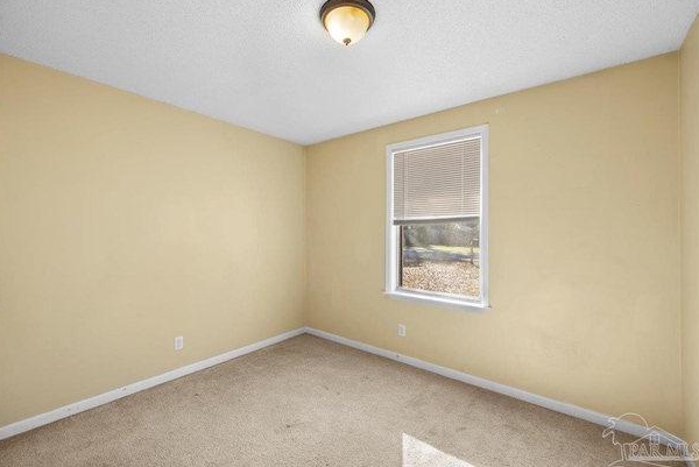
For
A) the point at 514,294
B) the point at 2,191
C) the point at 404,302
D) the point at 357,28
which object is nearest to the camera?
the point at 357,28

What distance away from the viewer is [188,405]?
106 inches

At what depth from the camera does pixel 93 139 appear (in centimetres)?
262

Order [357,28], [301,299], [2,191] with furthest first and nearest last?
[301,299]
[2,191]
[357,28]

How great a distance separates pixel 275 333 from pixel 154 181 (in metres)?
2.29

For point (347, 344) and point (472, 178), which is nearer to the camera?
point (472, 178)

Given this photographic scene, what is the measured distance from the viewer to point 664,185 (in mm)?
2300

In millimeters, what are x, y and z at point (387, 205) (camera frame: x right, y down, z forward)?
(424, -317, 3750)

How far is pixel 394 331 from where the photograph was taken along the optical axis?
12.1ft

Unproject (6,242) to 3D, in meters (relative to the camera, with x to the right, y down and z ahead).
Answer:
(-2.38, 0.06, 2.22)

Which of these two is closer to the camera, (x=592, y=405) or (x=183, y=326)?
(x=592, y=405)

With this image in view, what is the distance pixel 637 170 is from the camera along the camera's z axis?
2385 millimetres

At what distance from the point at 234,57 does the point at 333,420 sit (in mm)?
2761

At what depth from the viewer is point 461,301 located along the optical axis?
3285 mm

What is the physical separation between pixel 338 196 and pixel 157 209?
2035 millimetres

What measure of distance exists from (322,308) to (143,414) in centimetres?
226

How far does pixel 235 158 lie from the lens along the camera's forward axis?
146 inches

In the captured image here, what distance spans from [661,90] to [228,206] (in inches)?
149

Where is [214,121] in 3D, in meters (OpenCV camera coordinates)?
(-1.45, -1.20, 3.49)

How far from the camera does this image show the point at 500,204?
9.78 ft

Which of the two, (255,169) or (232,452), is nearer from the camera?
(232,452)

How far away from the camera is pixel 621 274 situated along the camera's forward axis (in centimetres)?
244

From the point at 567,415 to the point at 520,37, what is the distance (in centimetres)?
278
